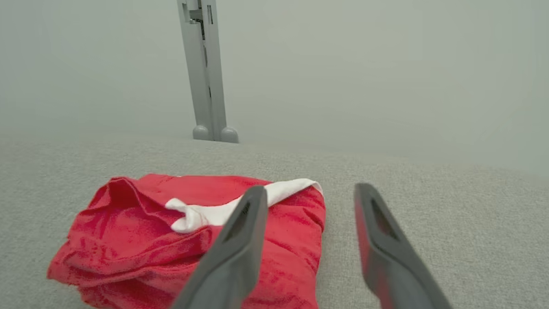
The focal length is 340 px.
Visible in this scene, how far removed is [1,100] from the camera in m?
0.89

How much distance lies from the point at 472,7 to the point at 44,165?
72.1cm

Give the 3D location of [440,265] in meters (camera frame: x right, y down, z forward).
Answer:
(0.132, 0.089, 0.258)

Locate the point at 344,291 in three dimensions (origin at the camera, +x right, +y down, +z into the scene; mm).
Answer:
(51, 99, 237)

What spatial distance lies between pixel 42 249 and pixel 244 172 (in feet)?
0.64

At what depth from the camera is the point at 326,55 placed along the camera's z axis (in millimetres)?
697

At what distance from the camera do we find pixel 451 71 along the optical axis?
669 millimetres

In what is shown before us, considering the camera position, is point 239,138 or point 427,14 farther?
point 239,138

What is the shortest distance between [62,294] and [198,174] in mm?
169

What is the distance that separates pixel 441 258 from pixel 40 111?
97.6 cm

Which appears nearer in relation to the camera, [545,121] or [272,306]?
[272,306]

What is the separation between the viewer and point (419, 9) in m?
0.63

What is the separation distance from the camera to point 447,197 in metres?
0.34

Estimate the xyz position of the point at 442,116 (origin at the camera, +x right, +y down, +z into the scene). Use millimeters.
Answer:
(366, -83, 714)

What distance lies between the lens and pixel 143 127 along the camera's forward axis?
0.85 m

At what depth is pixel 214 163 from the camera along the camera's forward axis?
40.2 centimetres

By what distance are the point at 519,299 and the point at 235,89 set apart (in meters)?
0.65

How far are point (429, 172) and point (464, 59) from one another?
385mm

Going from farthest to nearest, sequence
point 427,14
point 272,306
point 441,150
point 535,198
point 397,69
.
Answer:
point 441,150 > point 397,69 > point 427,14 > point 535,198 > point 272,306

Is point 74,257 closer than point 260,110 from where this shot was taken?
Yes

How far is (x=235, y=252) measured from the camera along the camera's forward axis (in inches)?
3.30

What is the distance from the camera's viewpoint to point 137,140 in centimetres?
46.6

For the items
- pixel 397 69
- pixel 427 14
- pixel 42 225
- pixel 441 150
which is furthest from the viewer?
pixel 441 150
